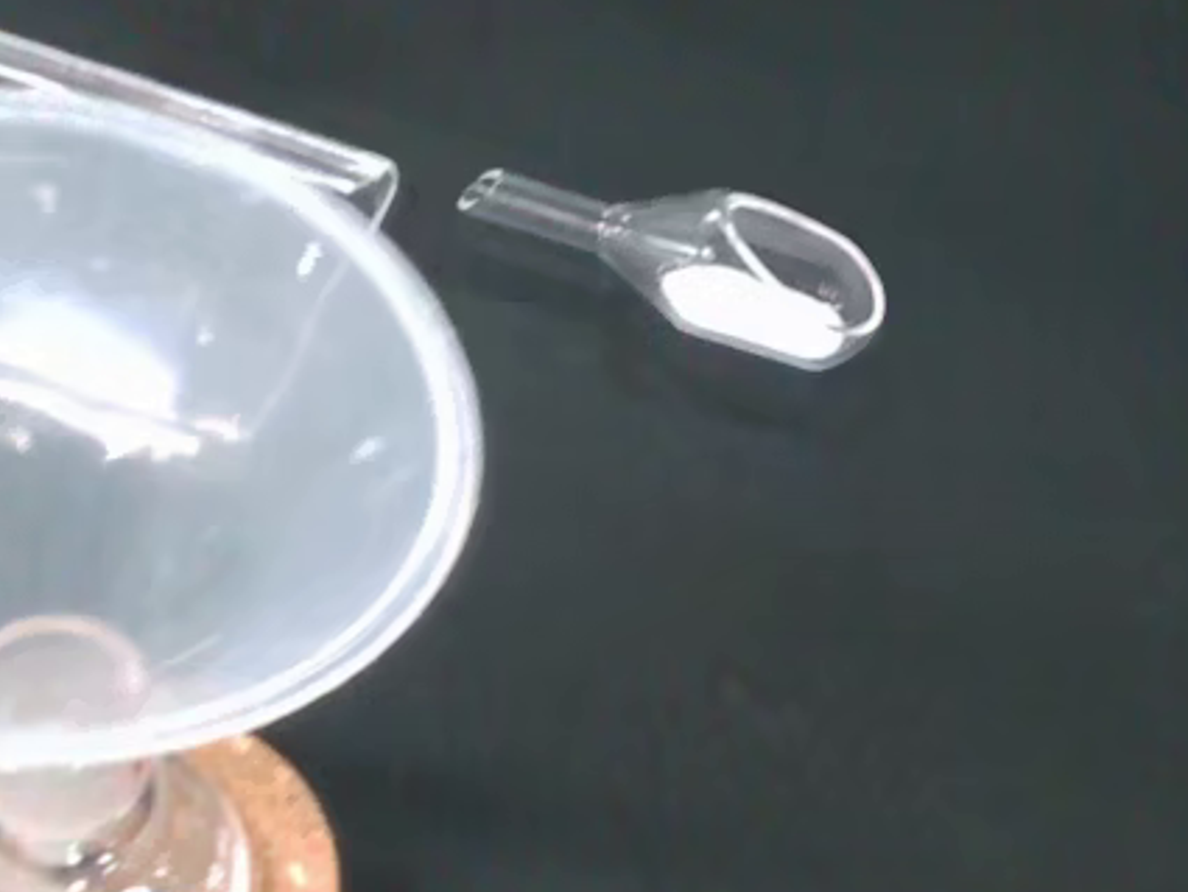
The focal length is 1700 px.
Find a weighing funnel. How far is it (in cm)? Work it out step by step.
Position in the image: (736, 278)
Edges: (472, 182), (881, 318)
Size in pixels = sqrt((881 - 472)**2 + (318 - 182)**2) = 431 px
Real size ~ 10.9 cm
Depth = focal length * real size / size in pixels = 1700 * 10.9 / 431 = 43.0 cm
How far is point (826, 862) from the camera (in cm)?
35.3
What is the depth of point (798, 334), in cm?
42.9
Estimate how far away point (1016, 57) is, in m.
0.524
